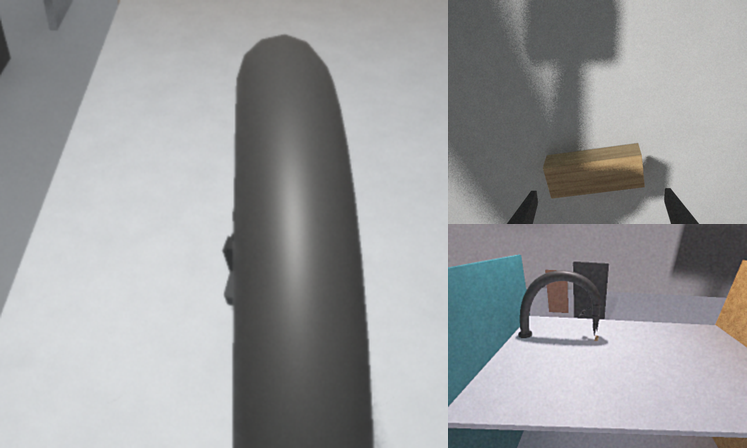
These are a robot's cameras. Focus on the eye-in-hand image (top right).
| depth at the block seen at (594, 171) (cm) | 15.5 |
| the spot at (521, 89) camera range (cm) | 15.0 |
| camera-to-spot at (496, 136) distance (cm) | 16.2 |
| the spot at (542, 181)-the spot at (666, 48) closer to camera | spot at (666, 48) |
| measured depth of the spot at (713, 136) (cm) | 16.2 |
